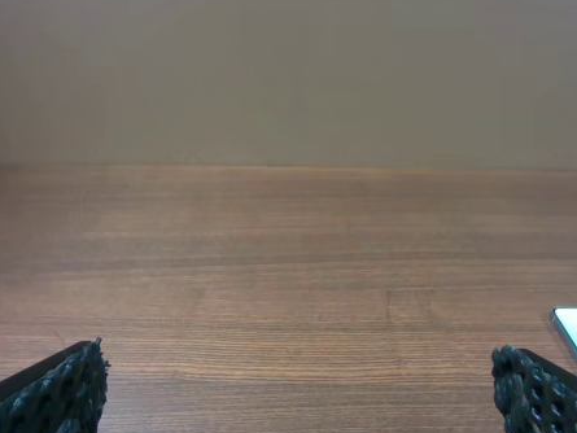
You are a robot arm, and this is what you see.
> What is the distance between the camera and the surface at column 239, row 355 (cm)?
approx. 32.1 cm
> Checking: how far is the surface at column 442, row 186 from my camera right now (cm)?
approx. 57.3 cm
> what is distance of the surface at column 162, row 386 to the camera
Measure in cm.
approx. 29.7 cm
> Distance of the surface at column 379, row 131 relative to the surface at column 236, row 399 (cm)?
approx. 44.4 cm
